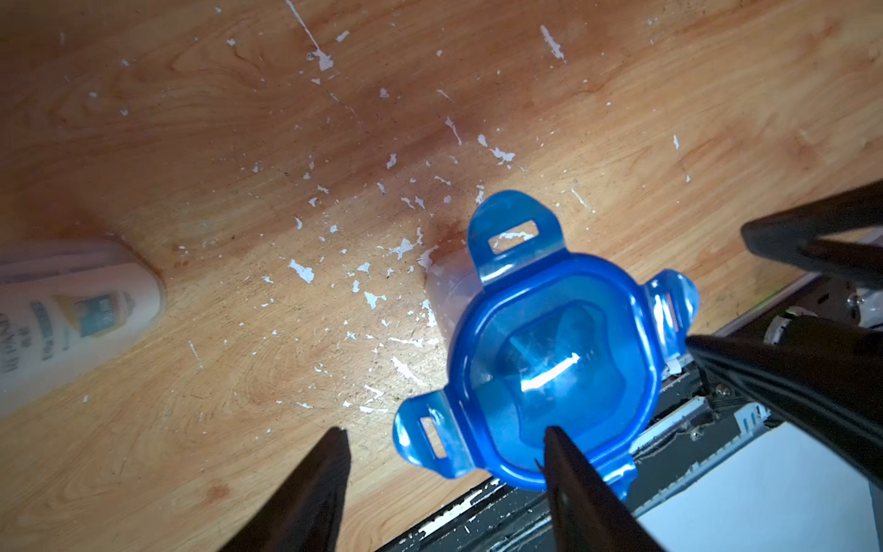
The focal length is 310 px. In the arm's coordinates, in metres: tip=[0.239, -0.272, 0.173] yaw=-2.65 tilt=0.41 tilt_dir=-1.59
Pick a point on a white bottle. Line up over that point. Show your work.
White bottle: at (81, 296)
Spot straight below the gripper: (439, 418)
Error right in the picture ≈ -0.175 m
Error up in the picture ≈ 0.029 m
Picture right, in the arm's axes = (cos(yaw), sin(yaw)) = (cos(-2.65), sin(-2.65)) = (-0.882, -0.472)
Picture up, in the arm's axes = (-sin(yaw), cos(yaw)) = (0.472, -0.882)
Move = error right × picture right + error up × picture up = -0.175 × (-0.882, -0.472) + 0.029 × (0.472, -0.882) = (0.168, 0.057) m
New position = tip + move = (0.239, -0.272) + (0.168, 0.057) = (0.407, -0.215) m
Length of the move = √(0.168² + 0.057²) = 0.177 m
Lined up before moving (within 0.02 m)? 0.177 ≥ 0.02, so no
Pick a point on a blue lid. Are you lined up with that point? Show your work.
Blue lid: at (581, 380)
Spot straight below the gripper: (439, 418)
Error right in the picture ≈ 0.052 m
Error up in the picture ≈ 0.008 m
Picture right, in the arm's axes = (cos(yaw), sin(yaw)) = (cos(-2.65), sin(-2.65)) = (-0.882, -0.472)
Picture up, in the arm's axes = (-sin(yaw), cos(yaw)) = (0.472, -0.882)
Move = error right × picture right + error up × picture up = 0.052 × (-0.882, -0.472) + 0.008 × (0.472, -0.882) = (-0.042, -0.032) m
New position = tip + move = (0.239, -0.272) + (-0.042, -0.032) = (0.197, -0.304) m
Length of the move = √((-0.042)² + (-0.032)²) = 0.053 m
Lined up (within 0.02 m)? 0.053 ≥ 0.02, so no
